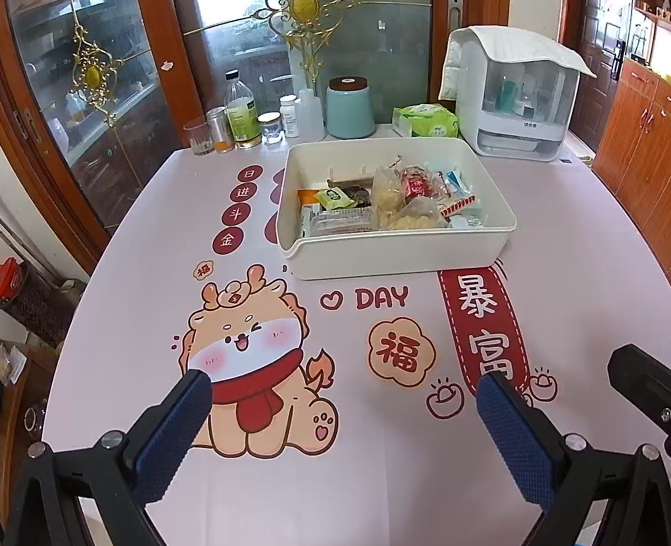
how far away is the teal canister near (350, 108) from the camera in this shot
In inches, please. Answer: 24.8 in or so.
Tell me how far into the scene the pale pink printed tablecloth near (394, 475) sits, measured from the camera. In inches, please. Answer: I'd say 10.7 in.
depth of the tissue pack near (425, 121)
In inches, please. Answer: That's 24.6 in.
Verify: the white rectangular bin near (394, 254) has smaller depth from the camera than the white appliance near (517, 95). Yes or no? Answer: Yes.
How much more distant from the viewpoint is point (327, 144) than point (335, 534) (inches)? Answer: Point (327, 144) is 11.2 in farther back.
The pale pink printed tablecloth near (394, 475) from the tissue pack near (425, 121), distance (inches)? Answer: The distance is about 26.1 in.
